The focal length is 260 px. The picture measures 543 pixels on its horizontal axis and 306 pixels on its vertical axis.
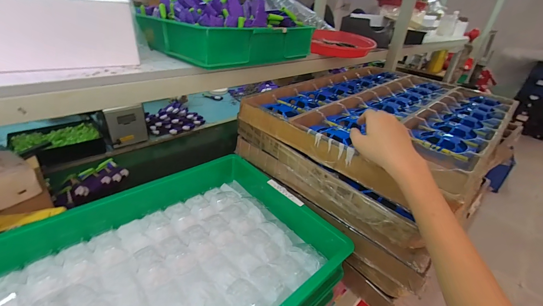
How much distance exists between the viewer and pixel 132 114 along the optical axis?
2.961ft

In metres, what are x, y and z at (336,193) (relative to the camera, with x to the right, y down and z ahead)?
(0.112, 0.070, 0.439)

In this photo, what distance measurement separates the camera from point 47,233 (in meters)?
0.441

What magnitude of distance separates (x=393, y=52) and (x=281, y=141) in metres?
0.855

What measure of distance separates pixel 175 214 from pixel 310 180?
291mm

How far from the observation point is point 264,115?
54.0 cm

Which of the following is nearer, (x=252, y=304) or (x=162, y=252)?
(x=252, y=304)

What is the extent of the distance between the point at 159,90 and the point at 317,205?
424 millimetres

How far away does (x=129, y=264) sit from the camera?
43.4 centimetres

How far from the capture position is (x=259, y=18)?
57.0cm

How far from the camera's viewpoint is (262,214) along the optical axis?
0.558 metres

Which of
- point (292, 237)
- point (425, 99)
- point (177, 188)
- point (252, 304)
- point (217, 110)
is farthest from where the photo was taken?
point (217, 110)

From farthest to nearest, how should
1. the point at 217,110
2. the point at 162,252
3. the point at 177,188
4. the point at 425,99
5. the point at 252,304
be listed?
1. the point at 217,110
2. the point at 425,99
3. the point at 177,188
4. the point at 162,252
5. the point at 252,304

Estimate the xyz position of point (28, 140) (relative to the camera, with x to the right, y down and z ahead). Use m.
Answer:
(-0.812, -0.043, 0.855)

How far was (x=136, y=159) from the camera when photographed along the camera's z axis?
928 mm

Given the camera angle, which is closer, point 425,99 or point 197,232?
point 197,232

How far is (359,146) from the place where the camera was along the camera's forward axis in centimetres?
35.4

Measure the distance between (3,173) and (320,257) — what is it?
0.677 meters

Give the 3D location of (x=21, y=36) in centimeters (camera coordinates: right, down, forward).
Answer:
(-41.2, -19.2, 42.1)

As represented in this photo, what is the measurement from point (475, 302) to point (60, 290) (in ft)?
1.810

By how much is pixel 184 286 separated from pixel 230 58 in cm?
44.2

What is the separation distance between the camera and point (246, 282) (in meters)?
0.419

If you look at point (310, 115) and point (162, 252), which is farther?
point (310, 115)
